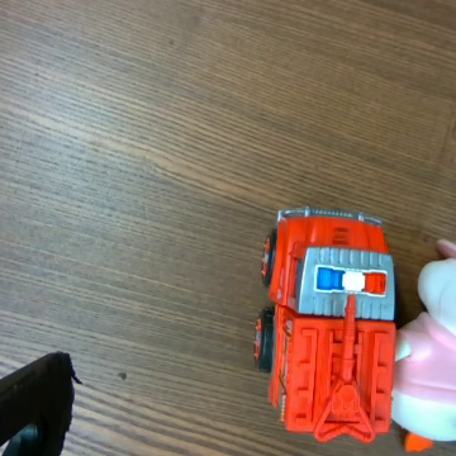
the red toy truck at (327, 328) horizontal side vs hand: right
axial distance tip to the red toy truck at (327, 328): 6.2 cm
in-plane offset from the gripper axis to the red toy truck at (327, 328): right by 2.3 cm; down by 3.8 cm
